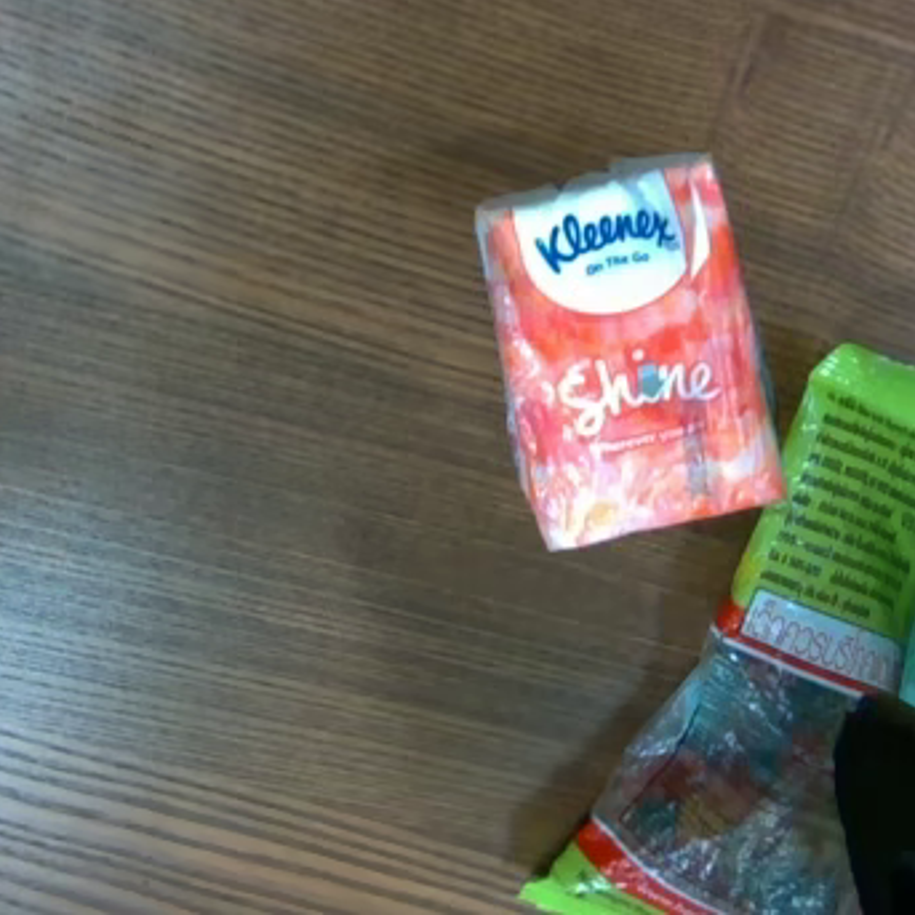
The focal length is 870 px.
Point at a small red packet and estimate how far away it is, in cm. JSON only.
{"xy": [641, 430], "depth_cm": 18.0}
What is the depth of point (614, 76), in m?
0.196
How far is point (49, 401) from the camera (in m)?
0.209
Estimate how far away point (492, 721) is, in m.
0.231
